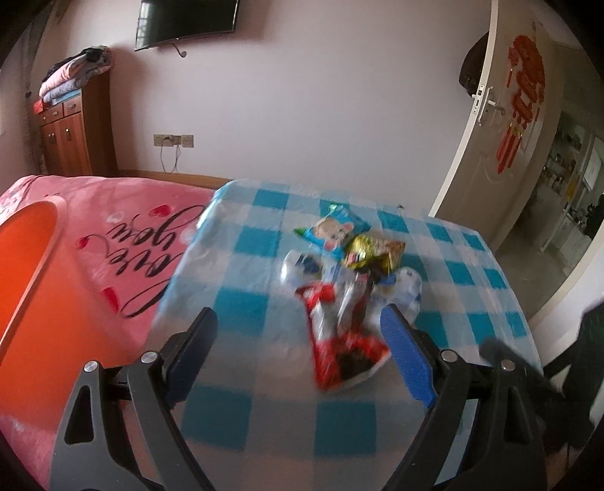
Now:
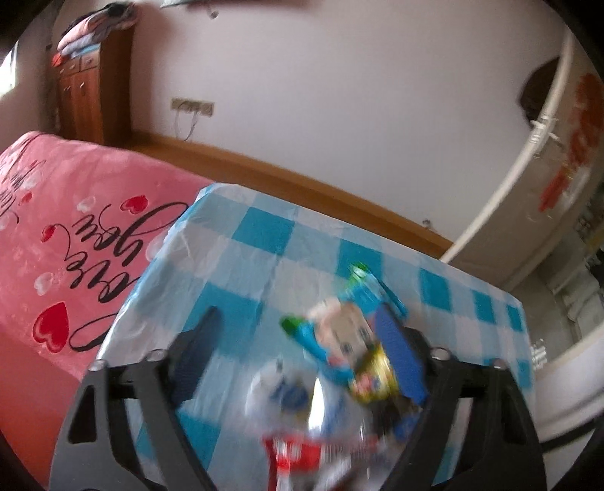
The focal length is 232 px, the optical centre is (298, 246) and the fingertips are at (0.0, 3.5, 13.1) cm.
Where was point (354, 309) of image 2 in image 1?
[334, 220]
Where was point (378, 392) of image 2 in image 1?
[360, 261]
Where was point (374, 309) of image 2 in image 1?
[346, 220]
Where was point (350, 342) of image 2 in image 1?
[336, 234]
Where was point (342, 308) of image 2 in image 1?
[326, 219]
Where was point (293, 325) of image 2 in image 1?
[300, 232]
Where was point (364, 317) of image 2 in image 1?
[341, 224]
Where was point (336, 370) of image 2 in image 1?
[331, 253]
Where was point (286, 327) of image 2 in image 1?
[297, 232]
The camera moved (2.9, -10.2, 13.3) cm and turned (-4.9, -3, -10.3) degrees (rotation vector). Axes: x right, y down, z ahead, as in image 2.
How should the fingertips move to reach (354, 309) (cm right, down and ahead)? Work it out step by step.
In image 1: (334, 220)
Lens distortion: small
With the camera's turn undone = (334, 220) rotated by (4.9, 3, 10.3) degrees = (353, 208)
Shift in y = 208 - 309 = -101 px
Pixels from centre = 208 - 246 = -38 px
Depth = (focal length · move down - pixels from centre · move ahead) / shift = (232 · (-10.2) - (-38) · 13.3) / (-101) = (-2366.4 - (-505.4)) / (-101) = -1861 / (-101) = 18.4 cm
Right of the camera ≈ 4.6 cm
Down from the camera ≈ 5.2 cm
Offset = (right, down, depth) - fingertips = (4.6, 5.2, 18.4) - (0.0, 3.5, 13.1) = (4.6, 1.7, 5.3) cm
Between the fingers? no
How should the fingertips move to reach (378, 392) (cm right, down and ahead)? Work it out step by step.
In image 1: (360, 261)
Lens distortion: too large to triangulate
Depth ≈ 14.3 cm
Right of the camera ≈ 6.1 cm
Down from the camera ≈ 11.1 cm
Offset = (right, down, depth) - fingertips = (6.1, 11.1, 14.3) - (0.0, 3.5, 13.1) = (6.1, 7.6, 1.2) cm
Between the fingers? no
